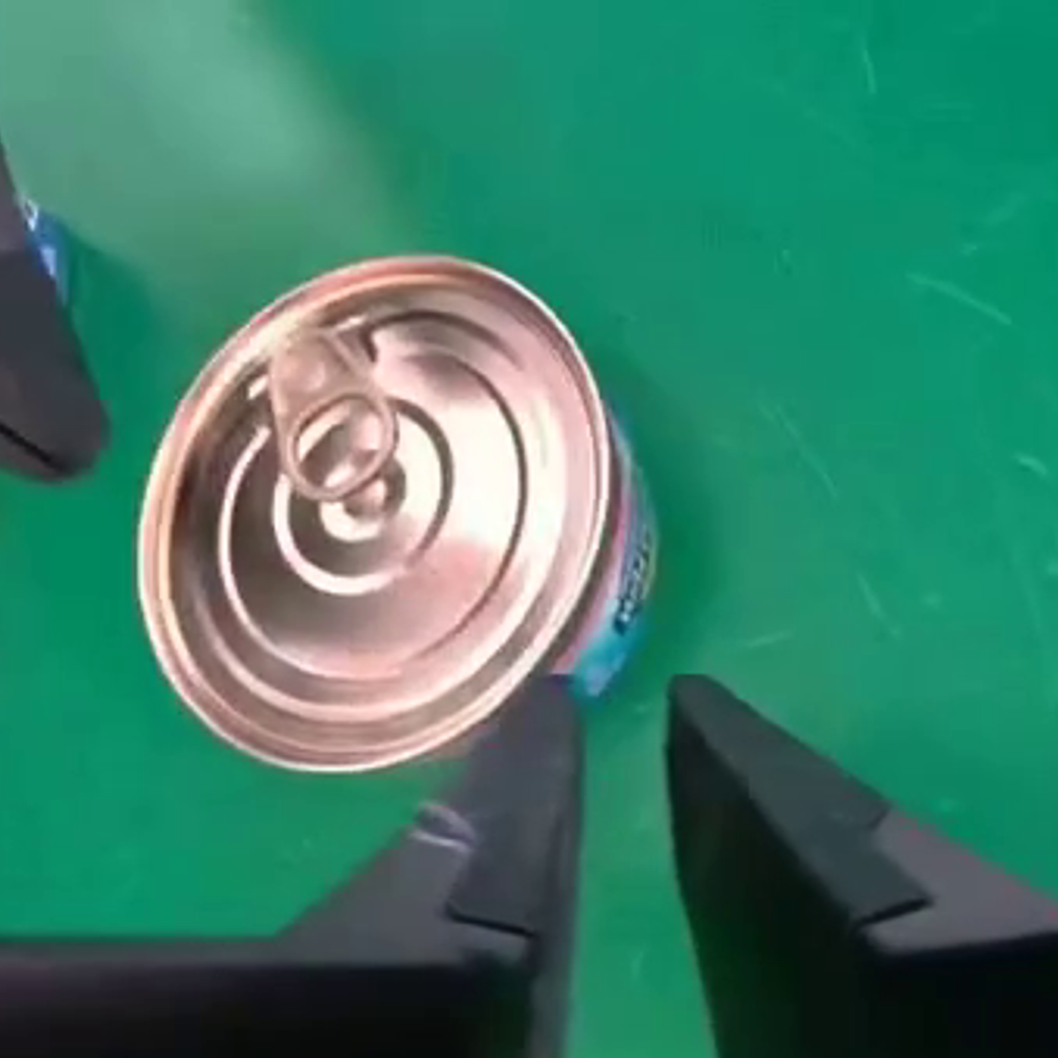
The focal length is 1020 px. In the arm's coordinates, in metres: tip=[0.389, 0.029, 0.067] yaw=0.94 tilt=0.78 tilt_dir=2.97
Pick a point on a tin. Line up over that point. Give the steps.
Tin: at (385, 513)
Where the gripper would land: (776, 787)
Offset right in the picture ≈ -0.049 m
Offset up in the picture ≈ 0.040 m
Picture right, in the arm's axes = (cos(yaw), sin(yaw)) = (cos(0.94), sin(0.94)) = (0.590, 0.808)
Picture up, in the arm's axes = (-sin(yaw), cos(yaw)) = (-0.808, 0.590)
Move = offset right * picture right + offset up * picture up = -0.049 * (0.590, 0.808) + 0.040 * (-0.808, 0.590) = (-0.061, -0.016) m
Goal = tip + move = (0.389, 0.029) + (-0.061, -0.016) = (0.328, 0.013) m
Distance to move = sqrt((-0.061)^2 + (-0.016)^2) = 0.063 m
Lined up before moving (within 0.02 m)? 0.063 >= 0.02, so no
